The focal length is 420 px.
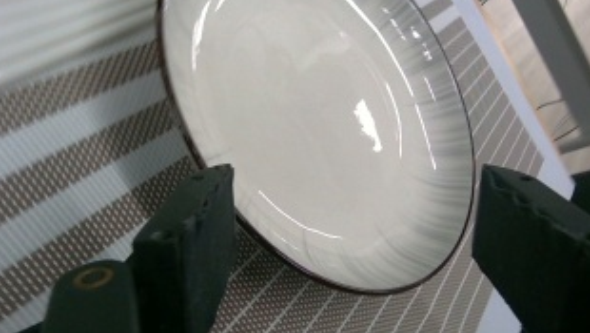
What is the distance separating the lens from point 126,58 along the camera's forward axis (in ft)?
0.522

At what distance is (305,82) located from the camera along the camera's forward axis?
0.689 feet

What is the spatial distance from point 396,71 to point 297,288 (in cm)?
14.3

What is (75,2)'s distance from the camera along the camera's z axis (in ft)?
0.491

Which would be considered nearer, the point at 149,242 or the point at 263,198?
the point at 149,242

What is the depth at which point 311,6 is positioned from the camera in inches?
8.83

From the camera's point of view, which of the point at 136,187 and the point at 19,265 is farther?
the point at 136,187

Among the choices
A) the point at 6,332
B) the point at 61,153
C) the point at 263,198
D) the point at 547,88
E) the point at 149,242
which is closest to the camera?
the point at 149,242

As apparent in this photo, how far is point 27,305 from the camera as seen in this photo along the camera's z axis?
0.393ft

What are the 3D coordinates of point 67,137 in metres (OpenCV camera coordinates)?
(-0.074, -0.009, 0.139)

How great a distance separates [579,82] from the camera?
1.407m

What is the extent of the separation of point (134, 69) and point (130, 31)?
0.050 feet

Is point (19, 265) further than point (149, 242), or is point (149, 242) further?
point (19, 265)

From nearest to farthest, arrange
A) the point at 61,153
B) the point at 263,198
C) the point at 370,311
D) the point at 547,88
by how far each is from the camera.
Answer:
the point at 61,153
the point at 263,198
the point at 370,311
the point at 547,88

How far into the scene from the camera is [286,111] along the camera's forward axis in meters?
0.197

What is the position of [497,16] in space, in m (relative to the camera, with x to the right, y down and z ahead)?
(1.010, -0.750, 2.003)

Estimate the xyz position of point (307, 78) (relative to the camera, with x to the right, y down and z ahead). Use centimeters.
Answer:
(0.7, -4.5, 21.2)

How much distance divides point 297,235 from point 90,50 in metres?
0.102

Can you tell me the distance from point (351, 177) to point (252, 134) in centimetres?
5.5

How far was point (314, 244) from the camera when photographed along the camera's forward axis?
0.560 ft

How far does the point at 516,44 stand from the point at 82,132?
7.600 feet

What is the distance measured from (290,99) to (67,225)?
110 millimetres

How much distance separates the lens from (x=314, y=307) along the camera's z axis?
0.175 meters
